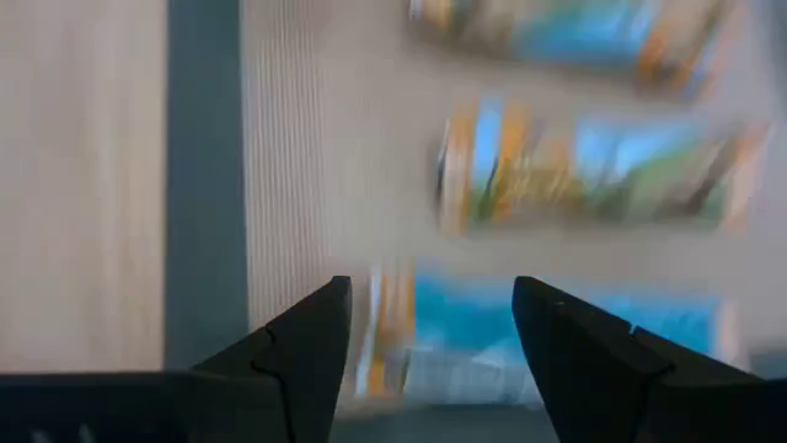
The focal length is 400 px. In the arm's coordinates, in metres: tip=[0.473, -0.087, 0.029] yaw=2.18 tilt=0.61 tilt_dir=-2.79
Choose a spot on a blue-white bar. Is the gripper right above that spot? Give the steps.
Blue-white bar: at (474, 326)
Going straight down, the gripper lands at: (413, 297)
Offset right in the picture ~ 0.021 m
Offset up in the picture ~ -0.010 m
Picture right, in the arm's axes = (cos(yaw), sin(yaw)) = (cos(2.18), sin(2.18)) = (-0.572, 0.820)
Picture up, in the arm's axes = (-sin(yaw), cos(yaw)) = (-0.820, -0.572)
Move = offset right * picture right + offset up * picture up = 0.021 * (-0.572, 0.820) + (-0.010) * (-0.820, -0.572) = (-0.004, 0.023) m
New position = tip + move = (0.473, -0.087) + (-0.004, 0.023) = (0.469, -0.064) m
Length of the move = sqrt((-0.004)**2 + 0.023**2) = 0.023 m
Lined up (within 0.02 m)? 0.023 >= 0.02, so no
